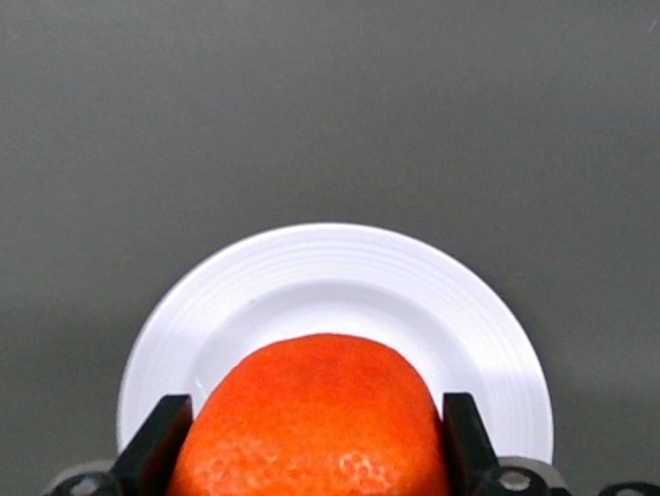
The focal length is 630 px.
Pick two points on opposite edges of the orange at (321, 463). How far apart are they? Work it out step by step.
Actual span: about 5.5 cm
Edge pixels: (176, 463), (444, 463)
Apparent span = 444 - 176 = 268 px
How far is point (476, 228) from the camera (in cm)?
33.7
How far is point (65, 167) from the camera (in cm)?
34.5
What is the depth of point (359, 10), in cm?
32.7
